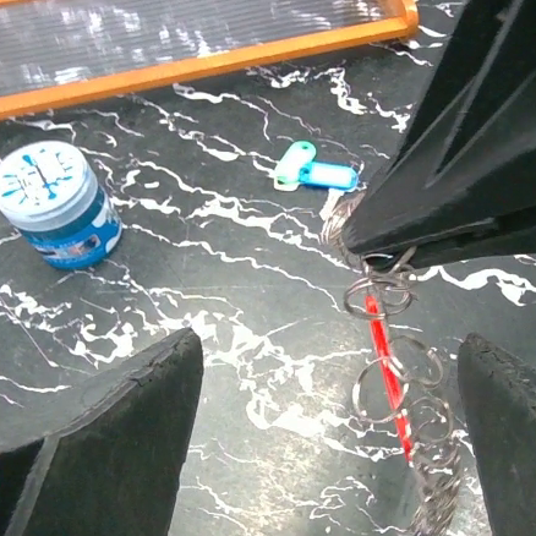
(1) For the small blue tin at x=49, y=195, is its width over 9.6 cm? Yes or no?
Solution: No.
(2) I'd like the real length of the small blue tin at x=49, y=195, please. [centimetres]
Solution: 9
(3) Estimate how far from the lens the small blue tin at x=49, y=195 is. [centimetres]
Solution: 34
